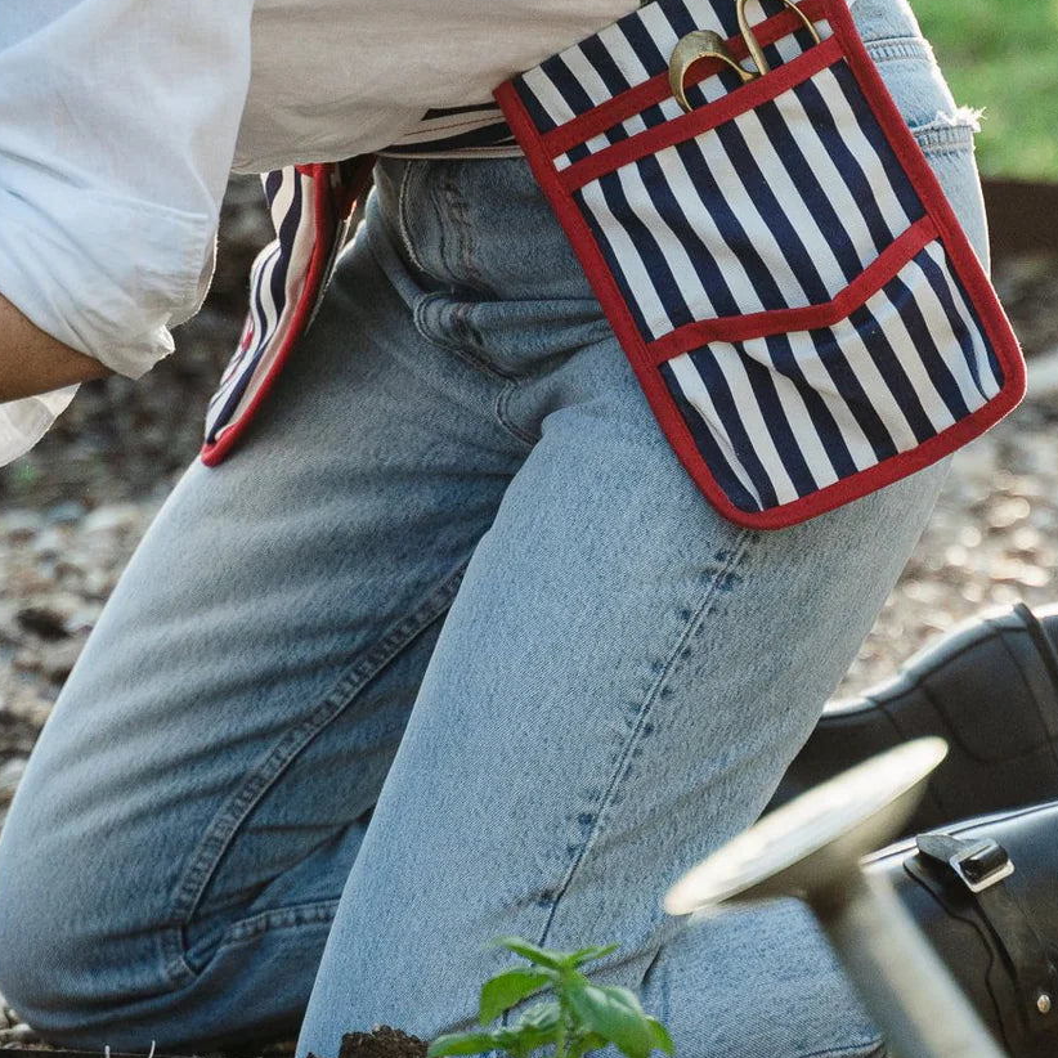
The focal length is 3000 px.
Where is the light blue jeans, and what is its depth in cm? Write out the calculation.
Location: (448, 676)
Edge pixels: (124, 1047), (950, 104)
Size in the image = √((950 − 124)² + (1047 − 104)²) = 1254 px
Real size ≈ 65.6 cm
Depth = focal length × real size ÷ size in the image = 3000 × 65.6 ÷ 1254 = 156.9 cm
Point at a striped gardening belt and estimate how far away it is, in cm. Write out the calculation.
Location: (723, 231)
Edge pixels: (267, 179), (994, 295)
Size in the image = √((994 − 267)² + (295 − 179)²) = 736 px
Real size ≈ 36.2 cm
Depth = focal length × real size ÷ size in the image = 3000 × 36.2 ÷ 736 = 147.6 cm
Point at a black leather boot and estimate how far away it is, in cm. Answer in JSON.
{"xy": [983, 716], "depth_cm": 180.8}
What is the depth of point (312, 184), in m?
1.670
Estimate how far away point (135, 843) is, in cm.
173.6
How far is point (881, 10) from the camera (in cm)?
154.5
